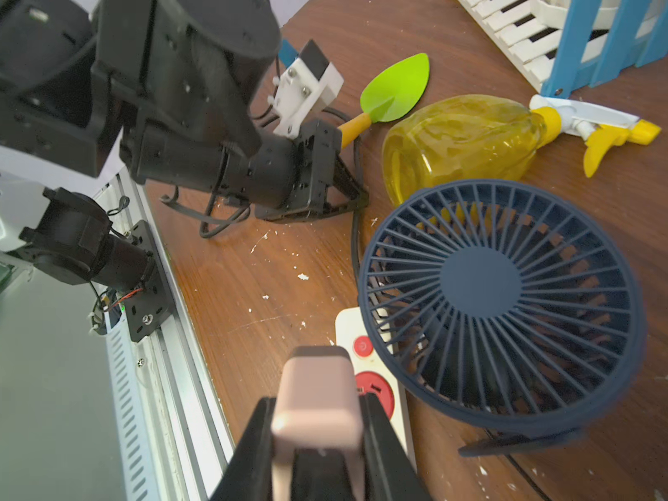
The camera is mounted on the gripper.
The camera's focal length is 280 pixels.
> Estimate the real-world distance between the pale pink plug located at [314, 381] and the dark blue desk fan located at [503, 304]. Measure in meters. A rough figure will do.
0.11 m
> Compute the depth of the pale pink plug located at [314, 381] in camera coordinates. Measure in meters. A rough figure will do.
0.08 m
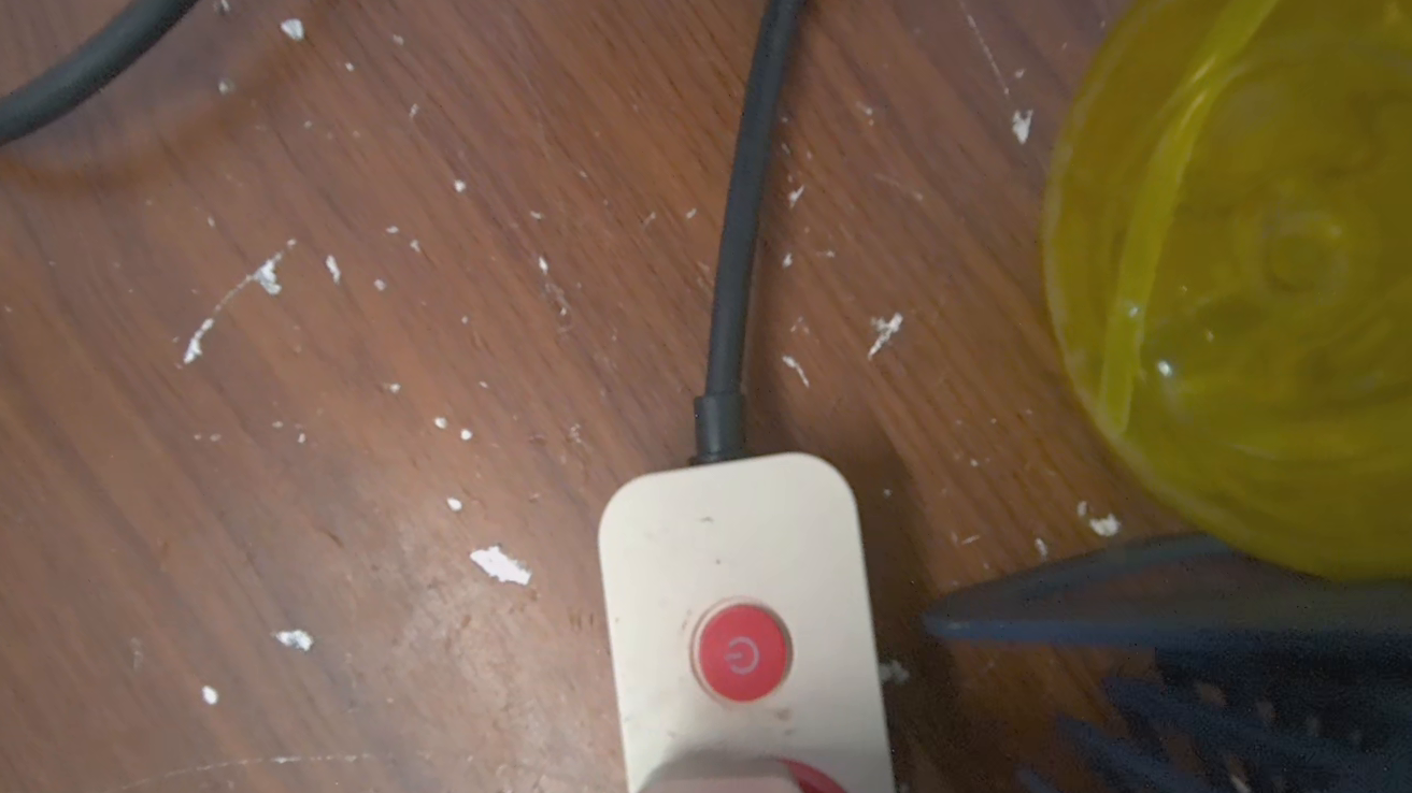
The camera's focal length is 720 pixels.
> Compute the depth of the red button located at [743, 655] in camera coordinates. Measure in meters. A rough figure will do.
0.11 m
